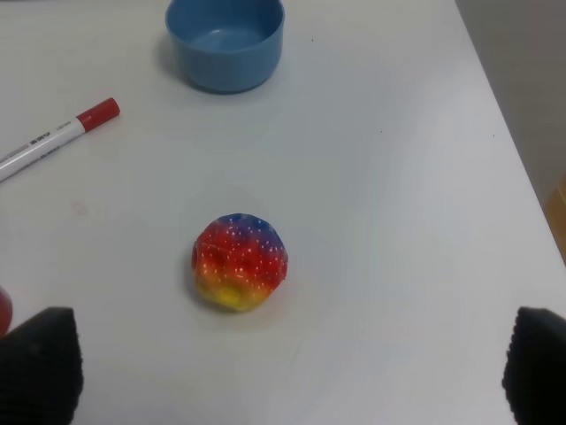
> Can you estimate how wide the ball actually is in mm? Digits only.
68
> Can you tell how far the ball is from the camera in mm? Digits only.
358
